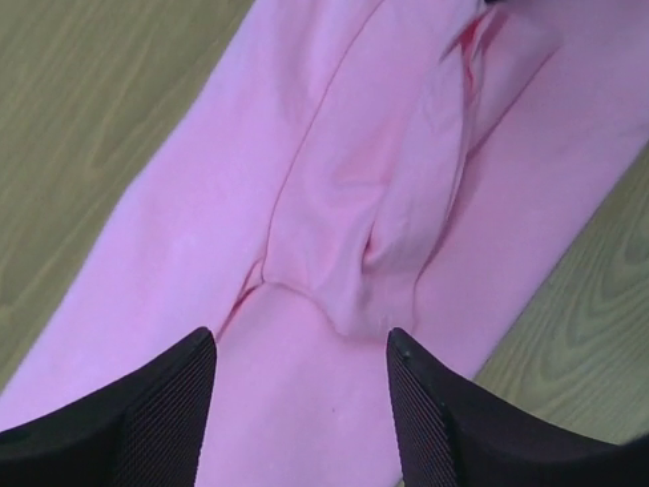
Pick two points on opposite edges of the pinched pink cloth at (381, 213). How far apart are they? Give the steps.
Real span ≈ 20.0 cm
Endpoints: (204, 90), (519, 309)
Span in pixels = √((519 - 204)² + (309 - 90)²) = 384 px
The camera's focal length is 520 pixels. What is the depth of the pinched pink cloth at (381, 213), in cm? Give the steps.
Distance = focal length · real span / span in pixels = 520 · 20.0 / 384 = 27.1 cm
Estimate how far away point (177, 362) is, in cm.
11.5
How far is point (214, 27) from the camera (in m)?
0.314
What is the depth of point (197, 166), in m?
0.280
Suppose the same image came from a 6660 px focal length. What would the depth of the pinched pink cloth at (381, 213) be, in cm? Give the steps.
Distance = focal length · real span / span in pixels = 6660 · 20.0 / 384 = 346.9 cm
